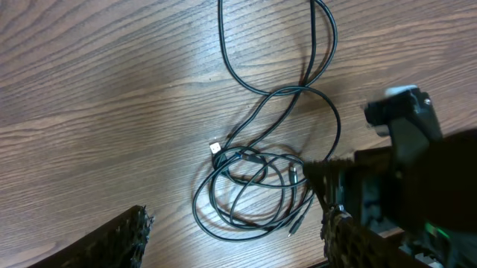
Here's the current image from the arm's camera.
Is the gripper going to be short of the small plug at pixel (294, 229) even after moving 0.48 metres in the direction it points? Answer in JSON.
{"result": false}
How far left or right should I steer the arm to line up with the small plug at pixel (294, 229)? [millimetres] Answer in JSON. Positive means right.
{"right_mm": 91}
